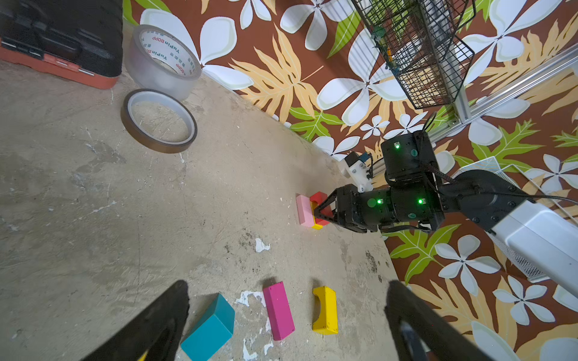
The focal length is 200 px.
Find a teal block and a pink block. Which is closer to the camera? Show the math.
Teal block: at (211, 332), depth ≈ 20.2 cm
Pink block: at (275, 296), depth ≈ 28.0 cm
Compare the depths: 20.2 < 28.0
Closer to the camera: teal block
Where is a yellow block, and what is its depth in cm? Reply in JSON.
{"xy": [326, 326], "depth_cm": 30.2}
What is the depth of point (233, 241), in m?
0.29
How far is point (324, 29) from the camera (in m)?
0.43
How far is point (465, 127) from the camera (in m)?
0.69
